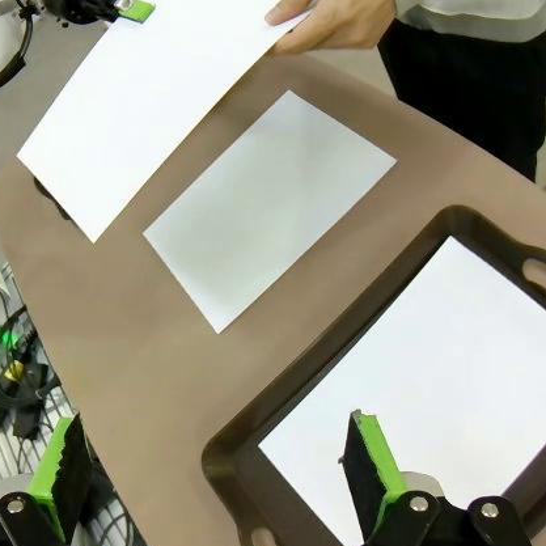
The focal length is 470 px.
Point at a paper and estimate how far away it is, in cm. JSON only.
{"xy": [469, 376], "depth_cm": 39.6}
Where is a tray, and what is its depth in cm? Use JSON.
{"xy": [257, 495], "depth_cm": 45.4}
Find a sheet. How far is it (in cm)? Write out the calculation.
Pixel: (297, 168)
Endpoints: (180, 283), (343, 126)
Size in the image = sqrt((343 - 180)**2 + (283 - 126)**2) = 226 px
Physical size ~ 29.5 cm
Distance from the camera = focal length * physical size / size in the image = 470 * 29.5 / 226 = 61.3 cm
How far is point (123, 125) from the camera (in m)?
0.427
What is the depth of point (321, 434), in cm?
44.8
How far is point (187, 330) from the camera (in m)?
0.577
